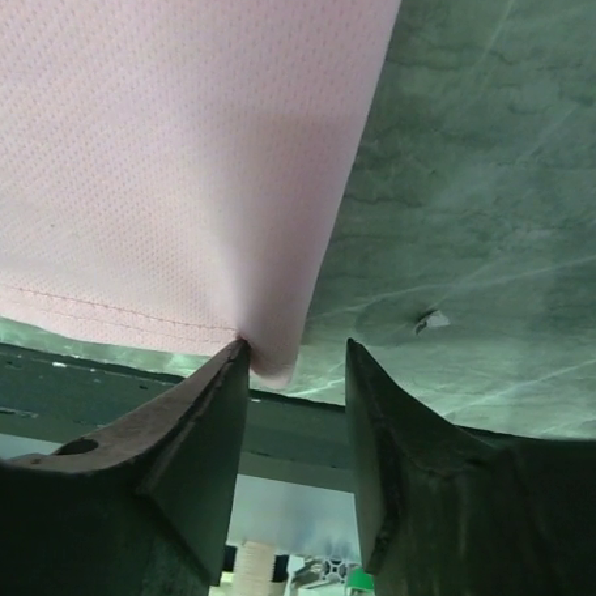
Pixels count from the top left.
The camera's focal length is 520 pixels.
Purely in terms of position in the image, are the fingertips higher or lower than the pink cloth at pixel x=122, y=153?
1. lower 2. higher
1
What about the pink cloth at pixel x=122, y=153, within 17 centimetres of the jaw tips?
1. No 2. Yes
2
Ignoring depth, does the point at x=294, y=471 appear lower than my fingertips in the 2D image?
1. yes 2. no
1
